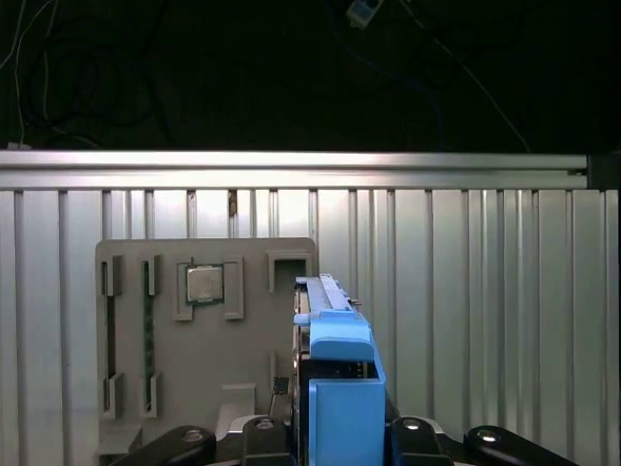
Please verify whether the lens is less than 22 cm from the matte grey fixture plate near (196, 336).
No
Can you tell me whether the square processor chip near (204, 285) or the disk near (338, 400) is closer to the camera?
The disk
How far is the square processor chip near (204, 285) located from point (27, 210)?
~18.1 cm
